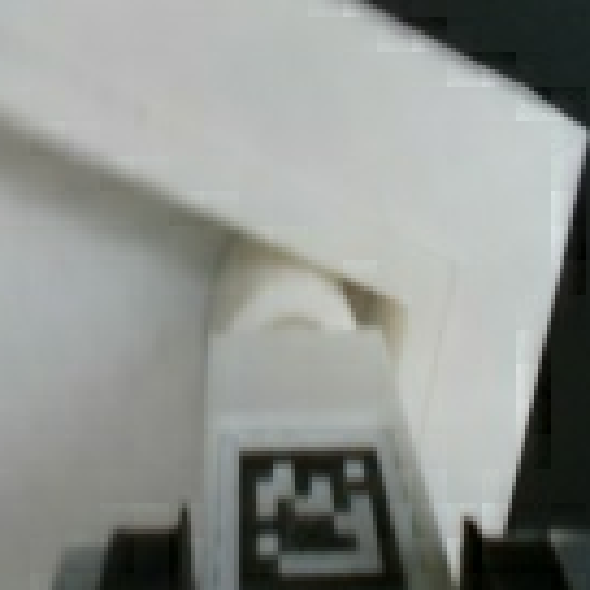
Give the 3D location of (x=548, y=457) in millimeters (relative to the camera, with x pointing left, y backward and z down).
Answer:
(-64, -177, 23)

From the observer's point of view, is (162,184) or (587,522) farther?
(587,522)

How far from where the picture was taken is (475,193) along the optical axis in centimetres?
13.1

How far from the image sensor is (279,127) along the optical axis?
0.410 ft

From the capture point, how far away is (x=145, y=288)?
0.156 meters

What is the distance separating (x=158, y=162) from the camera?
12.4 centimetres

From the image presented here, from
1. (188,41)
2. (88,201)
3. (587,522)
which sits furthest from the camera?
(587,522)

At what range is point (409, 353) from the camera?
13.6 cm

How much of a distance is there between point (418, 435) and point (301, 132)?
0.043m

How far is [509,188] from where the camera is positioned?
5.19 inches

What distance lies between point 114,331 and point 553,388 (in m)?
0.107

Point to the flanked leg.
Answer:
(318, 488)

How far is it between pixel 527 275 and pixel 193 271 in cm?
7.2

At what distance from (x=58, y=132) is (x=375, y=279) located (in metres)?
0.061

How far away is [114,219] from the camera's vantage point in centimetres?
15.3

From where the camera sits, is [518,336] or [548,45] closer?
[518,336]

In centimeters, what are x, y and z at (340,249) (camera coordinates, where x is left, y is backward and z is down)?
(-0.9, -13.1, -0.5)

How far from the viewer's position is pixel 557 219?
0.440ft
